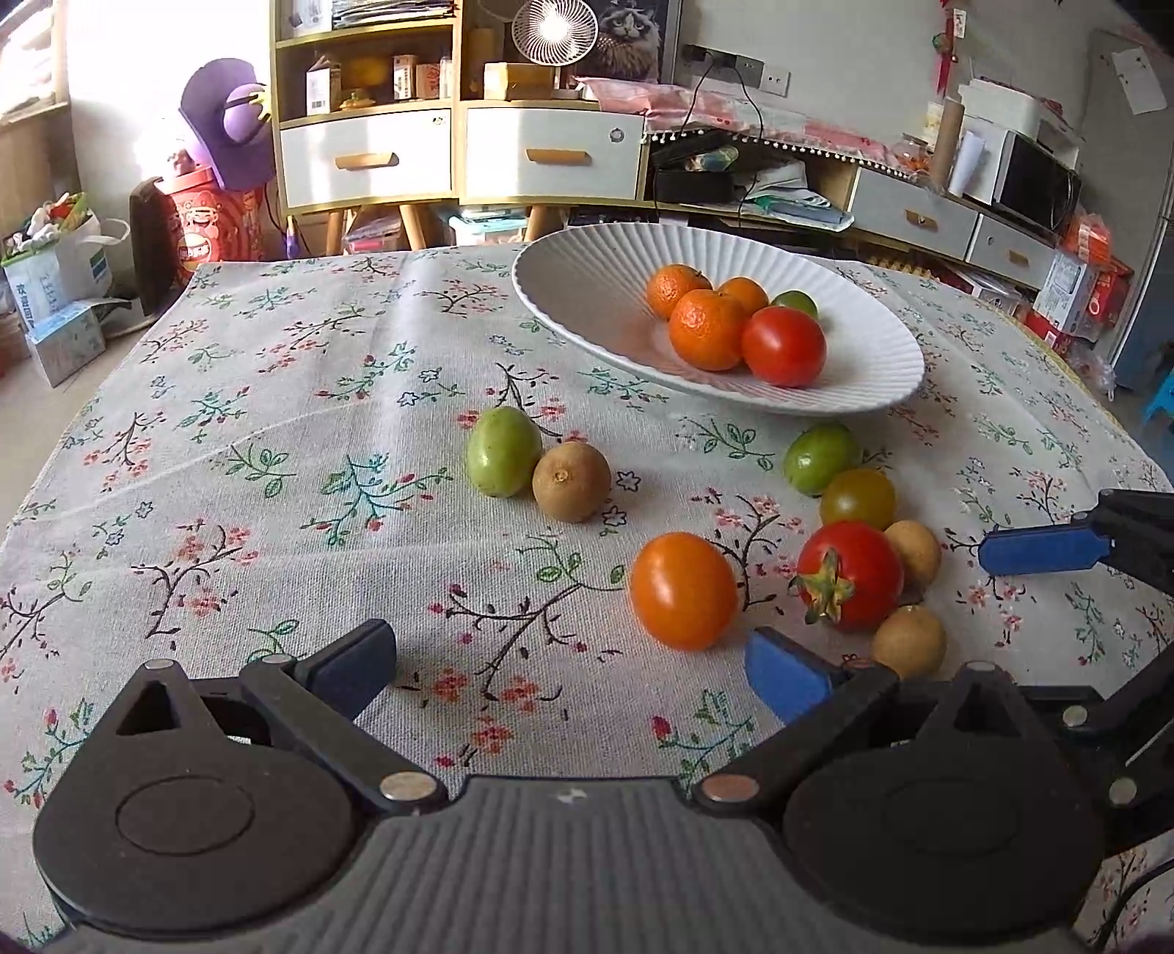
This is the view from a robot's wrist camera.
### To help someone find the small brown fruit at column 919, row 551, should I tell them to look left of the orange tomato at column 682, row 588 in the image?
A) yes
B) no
B)

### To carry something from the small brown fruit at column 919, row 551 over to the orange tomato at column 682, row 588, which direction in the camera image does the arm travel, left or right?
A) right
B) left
B)

